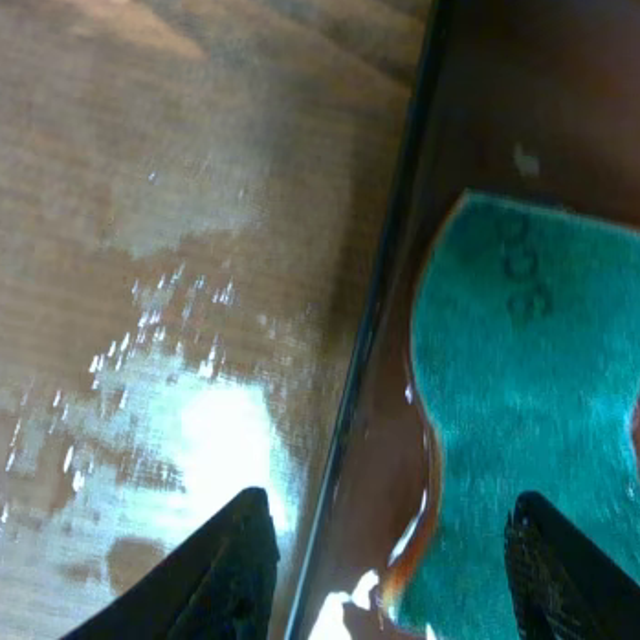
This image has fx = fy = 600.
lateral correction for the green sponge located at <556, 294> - right
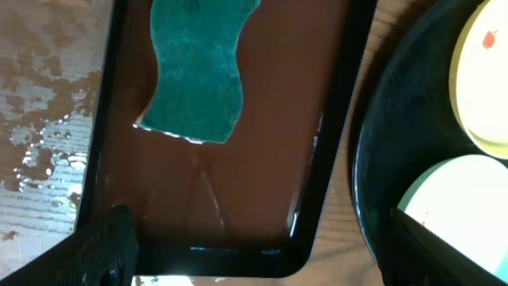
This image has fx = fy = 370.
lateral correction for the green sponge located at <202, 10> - left
